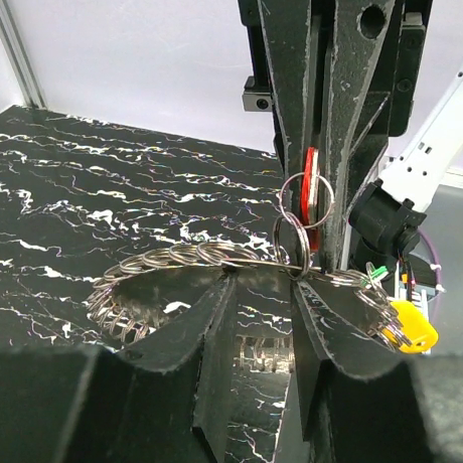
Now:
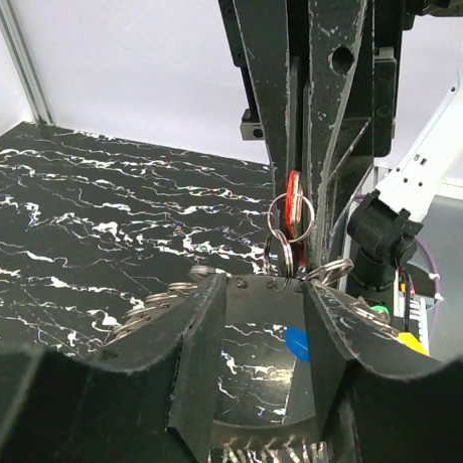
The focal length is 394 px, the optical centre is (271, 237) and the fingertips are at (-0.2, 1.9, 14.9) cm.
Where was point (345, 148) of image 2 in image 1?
[364, 124]
